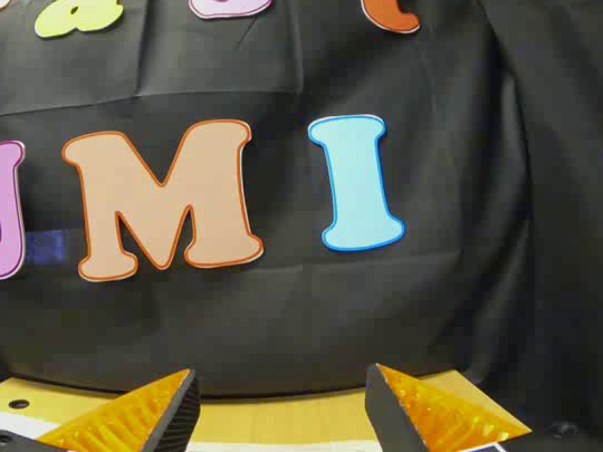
How far into the scene is the black cloth wall located at (254,323), counting from the camera (cm)? Return JSON. -> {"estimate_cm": 63.5}
Need depth of the spot at (41,66) from the camera. (in cm) Return JSON. -> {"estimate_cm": 55.9}
the camera and the spot at (3,342) less than 40 centimeters apart? Return JSON. -> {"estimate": false}
